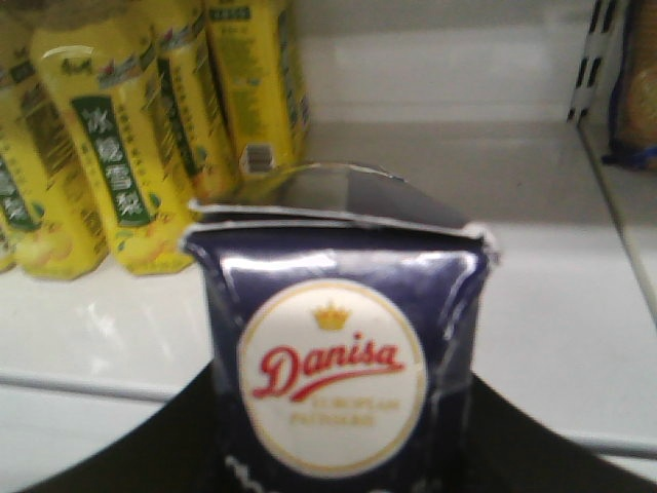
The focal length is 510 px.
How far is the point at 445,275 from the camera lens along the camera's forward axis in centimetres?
7.0

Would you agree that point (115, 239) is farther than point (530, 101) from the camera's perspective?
No

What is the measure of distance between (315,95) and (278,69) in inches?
5.58

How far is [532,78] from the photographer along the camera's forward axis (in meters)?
0.505

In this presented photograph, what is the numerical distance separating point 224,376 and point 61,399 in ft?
0.979

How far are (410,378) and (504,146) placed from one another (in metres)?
0.468

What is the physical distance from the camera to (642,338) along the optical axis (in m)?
0.295

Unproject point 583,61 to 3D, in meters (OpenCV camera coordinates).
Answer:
(0.245, -0.162, 0.486)

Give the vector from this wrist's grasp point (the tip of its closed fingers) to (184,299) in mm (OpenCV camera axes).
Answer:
(-101, 19, 241)

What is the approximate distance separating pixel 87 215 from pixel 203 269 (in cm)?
34.7

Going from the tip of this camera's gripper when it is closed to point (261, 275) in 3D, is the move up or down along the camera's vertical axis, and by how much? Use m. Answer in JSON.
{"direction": "up", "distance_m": 0.024}

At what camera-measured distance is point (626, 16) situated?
15.75 inches

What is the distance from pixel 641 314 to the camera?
12.17 inches

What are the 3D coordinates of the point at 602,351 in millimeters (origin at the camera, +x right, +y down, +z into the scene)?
(157, 69, 290)

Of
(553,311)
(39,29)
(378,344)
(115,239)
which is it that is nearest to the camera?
(378,344)

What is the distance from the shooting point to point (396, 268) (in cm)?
7.1

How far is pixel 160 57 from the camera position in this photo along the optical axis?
0.343 metres

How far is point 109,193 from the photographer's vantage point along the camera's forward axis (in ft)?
1.115

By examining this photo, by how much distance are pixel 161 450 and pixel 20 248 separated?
36.6 centimetres

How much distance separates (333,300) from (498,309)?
0.278 metres

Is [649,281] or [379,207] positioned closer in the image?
[379,207]

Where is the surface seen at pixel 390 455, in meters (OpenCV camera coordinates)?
(0.009, 0.031, 0.070)

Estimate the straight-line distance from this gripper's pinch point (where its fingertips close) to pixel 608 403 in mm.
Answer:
213

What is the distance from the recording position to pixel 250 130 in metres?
0.446

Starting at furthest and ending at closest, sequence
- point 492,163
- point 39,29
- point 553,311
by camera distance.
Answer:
point 492,163
point 553,311
point 39,29

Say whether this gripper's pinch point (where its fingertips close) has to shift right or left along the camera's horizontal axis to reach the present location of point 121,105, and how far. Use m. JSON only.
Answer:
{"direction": "left", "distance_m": 0.122}

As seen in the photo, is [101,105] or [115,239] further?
[115,239]
